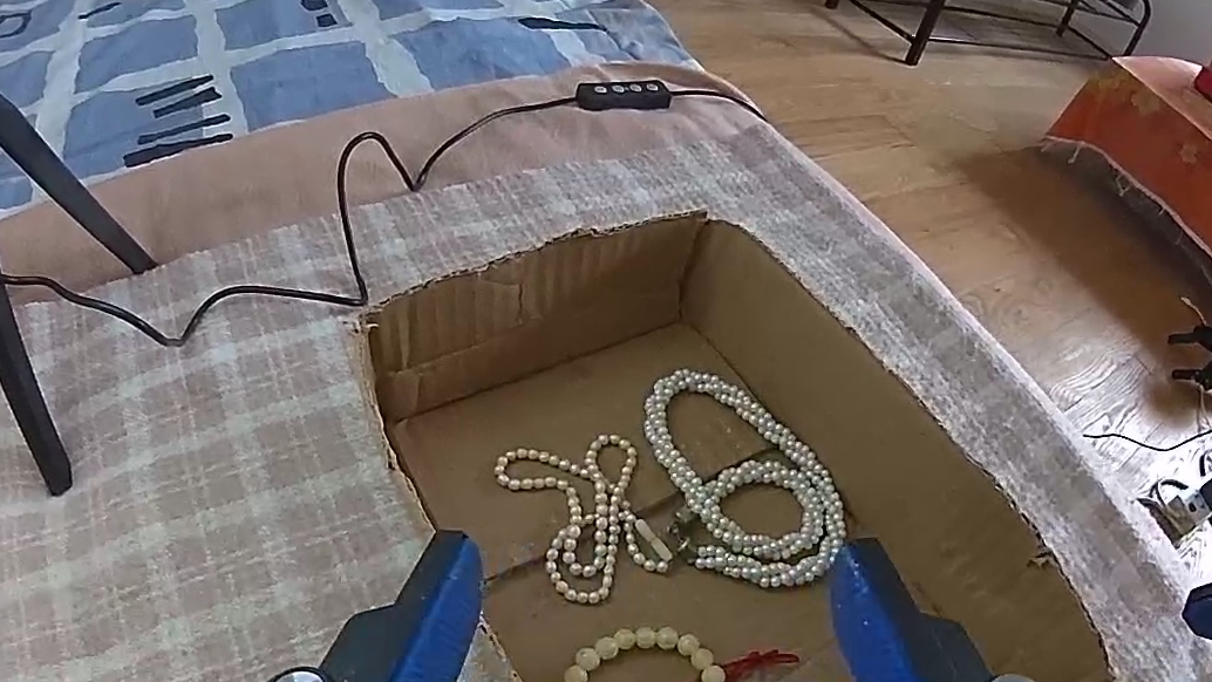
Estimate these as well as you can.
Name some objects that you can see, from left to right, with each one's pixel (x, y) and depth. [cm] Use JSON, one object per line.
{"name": "white pearl necklace", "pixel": [613, 524], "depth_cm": 26.3}
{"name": "white pearl necklace", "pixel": [802, 558], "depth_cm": 27.7}

